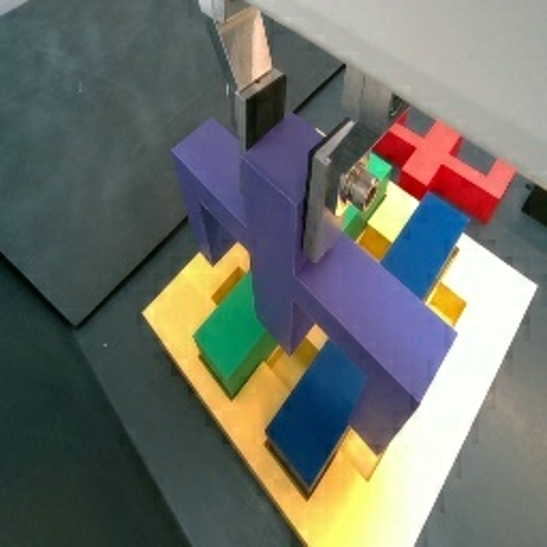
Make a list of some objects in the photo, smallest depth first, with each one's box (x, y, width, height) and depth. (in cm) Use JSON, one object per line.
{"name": "blue block", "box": [267, 342, 98, 154], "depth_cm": 20.4}
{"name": "yellow assembly board", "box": [143, 184, 393, 363], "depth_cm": 21.4}
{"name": "green block", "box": [194, 274, 84, 123], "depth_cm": 23.5}
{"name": "blue block", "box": [382, 192, 86, 107], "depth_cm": 25.8}
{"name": "green block", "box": [342, 154, 49, 85], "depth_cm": 28.1}
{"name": "red plastic block", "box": [374, 111, 143, 111], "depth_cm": 36.3}

